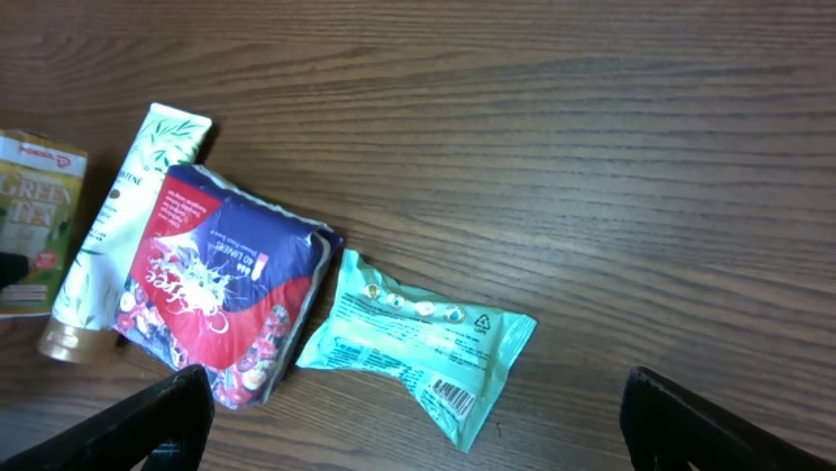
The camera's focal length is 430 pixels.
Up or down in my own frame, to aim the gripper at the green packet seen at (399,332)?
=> Down
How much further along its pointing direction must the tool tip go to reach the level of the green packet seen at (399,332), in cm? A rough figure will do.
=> 14 cm
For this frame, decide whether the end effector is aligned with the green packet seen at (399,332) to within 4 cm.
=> No
